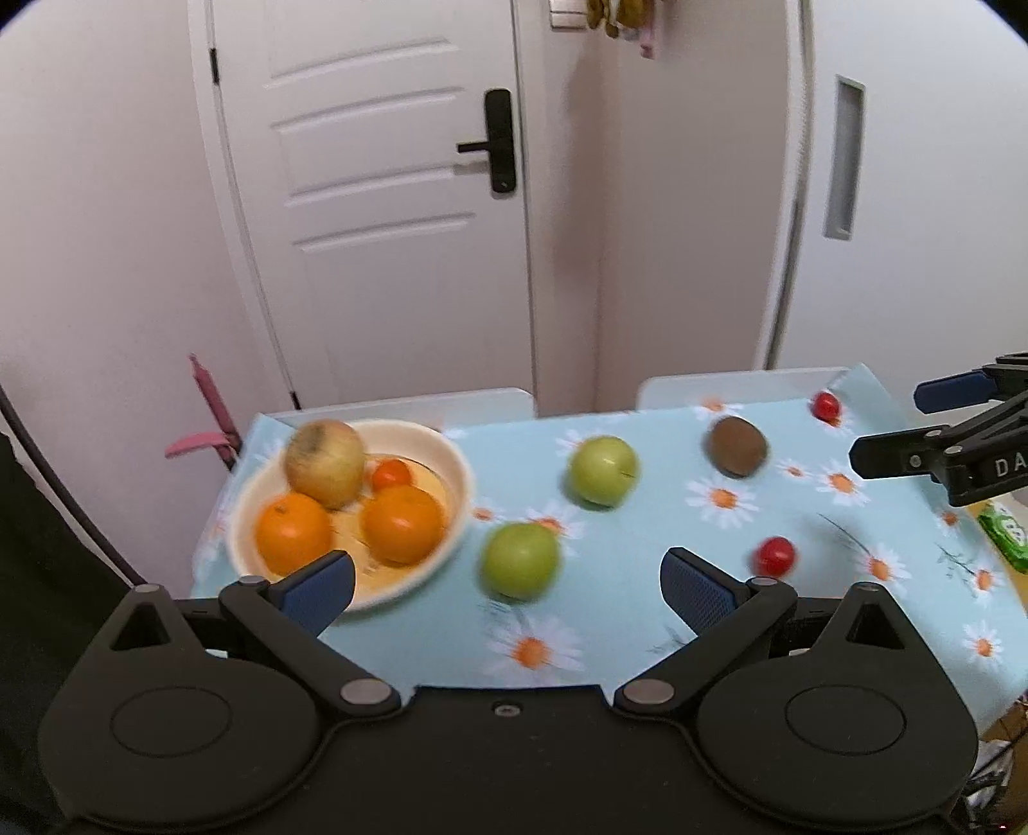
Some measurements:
Does the green apple fit in 4 in of space side to side? Answer yes or no.
=> Yes.
Tell me how far into the scene the green apple sits, measured from the camera. Round it.
=> 11 in.
